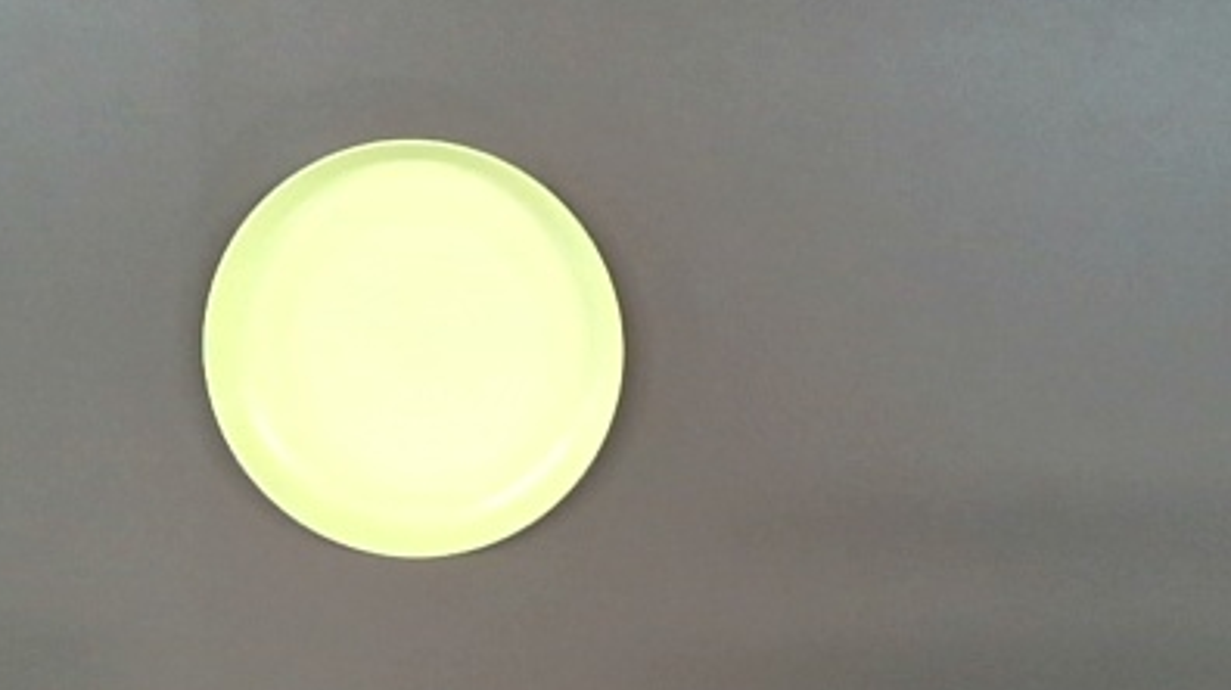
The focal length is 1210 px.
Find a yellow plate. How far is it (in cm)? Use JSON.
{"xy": [411, 337], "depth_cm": 54.4}
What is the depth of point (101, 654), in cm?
58.4
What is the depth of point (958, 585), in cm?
57.5
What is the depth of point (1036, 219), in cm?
53.6
